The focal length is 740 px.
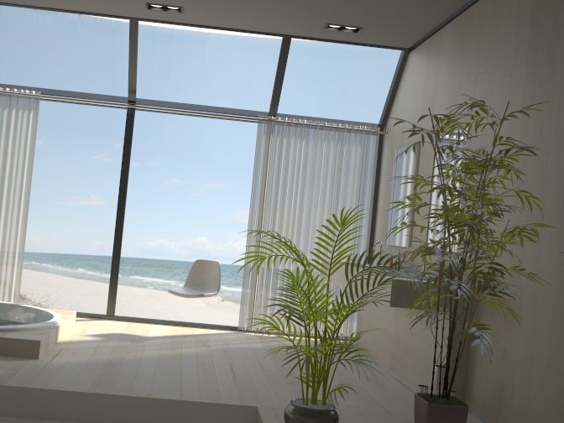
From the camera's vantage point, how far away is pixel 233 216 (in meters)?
17.4

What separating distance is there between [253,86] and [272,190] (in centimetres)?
1073

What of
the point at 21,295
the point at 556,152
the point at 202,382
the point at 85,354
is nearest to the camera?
the point at 556,152

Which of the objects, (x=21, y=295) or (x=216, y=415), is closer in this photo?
(x=216, y=415)

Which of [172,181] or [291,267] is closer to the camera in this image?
[291,267]

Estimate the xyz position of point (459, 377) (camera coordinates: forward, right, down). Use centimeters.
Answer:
(479, 112, 105)

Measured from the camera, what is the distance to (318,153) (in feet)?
23.8

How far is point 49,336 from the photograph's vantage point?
5.16 meters

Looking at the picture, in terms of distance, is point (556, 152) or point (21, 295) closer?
point (556, 152)

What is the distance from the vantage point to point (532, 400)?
12.9 ft

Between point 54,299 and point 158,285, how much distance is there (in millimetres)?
2370

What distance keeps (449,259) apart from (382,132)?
405 cm

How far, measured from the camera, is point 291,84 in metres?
17.5

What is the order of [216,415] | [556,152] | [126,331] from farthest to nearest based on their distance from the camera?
[126,331] > [216,415] > [556,152]

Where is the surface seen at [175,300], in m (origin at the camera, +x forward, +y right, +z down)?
(17.29, -2.49, 2.08)

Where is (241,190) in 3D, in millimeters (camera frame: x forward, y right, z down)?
(17450, -963, -504)

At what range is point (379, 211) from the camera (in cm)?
728

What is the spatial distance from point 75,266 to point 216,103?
5.01 m

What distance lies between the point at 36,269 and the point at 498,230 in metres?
13.8

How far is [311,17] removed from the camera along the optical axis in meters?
6.04

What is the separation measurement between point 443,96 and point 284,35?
165cm

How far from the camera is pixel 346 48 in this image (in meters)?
17.5

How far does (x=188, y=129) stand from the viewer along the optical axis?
57.1ft
